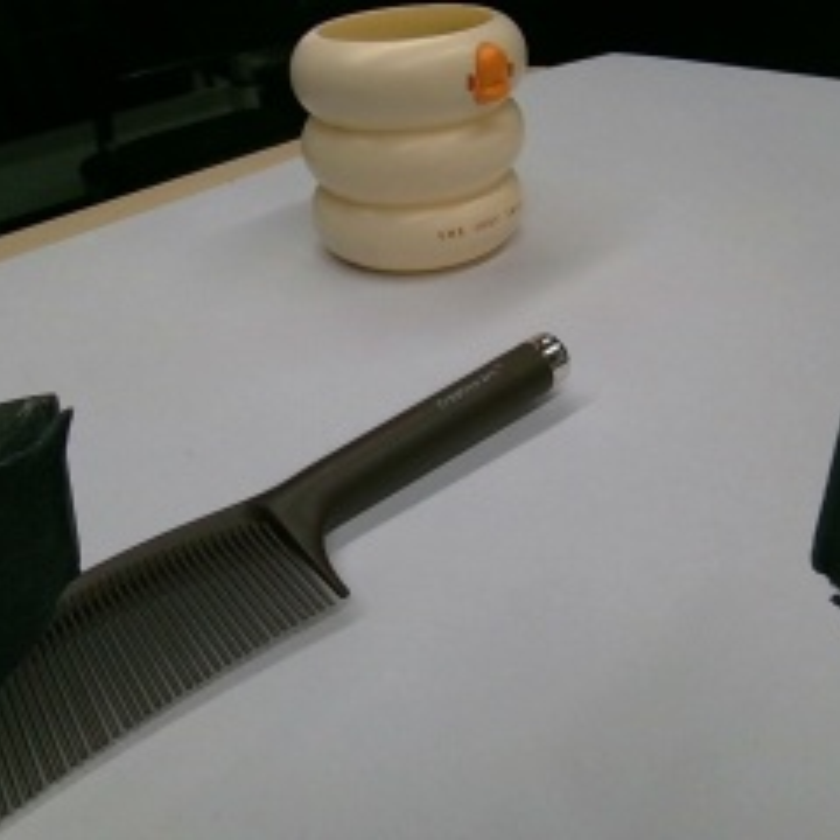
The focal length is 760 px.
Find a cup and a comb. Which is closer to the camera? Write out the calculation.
Cup: pixel (404, 71), depth ≈ 29.7 cm
Comb: pixel (176, 607), depth ≈ 19.9 cm
Depths: 19.9 < 29.7
Answer: comb
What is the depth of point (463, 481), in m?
0.239
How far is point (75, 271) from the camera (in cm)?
39.2
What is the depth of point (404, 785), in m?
0.163
